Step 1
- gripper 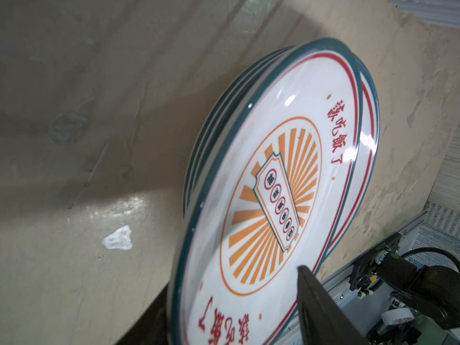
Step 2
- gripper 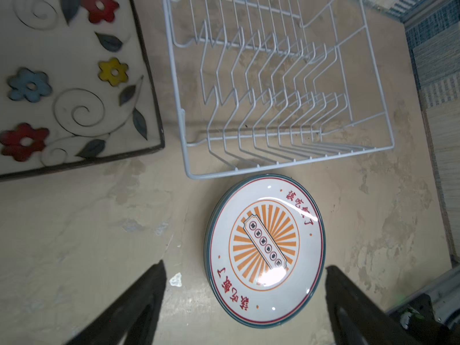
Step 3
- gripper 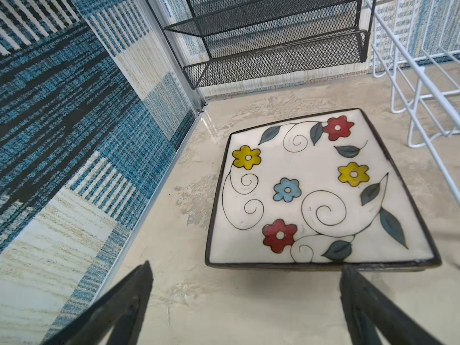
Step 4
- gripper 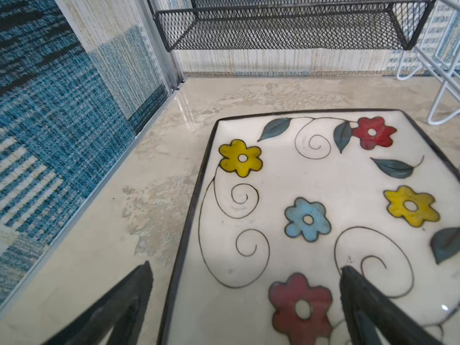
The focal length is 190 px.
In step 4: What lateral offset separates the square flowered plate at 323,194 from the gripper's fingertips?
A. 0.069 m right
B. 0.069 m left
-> A.
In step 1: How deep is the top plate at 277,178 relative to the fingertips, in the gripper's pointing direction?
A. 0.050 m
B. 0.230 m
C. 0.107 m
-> A.
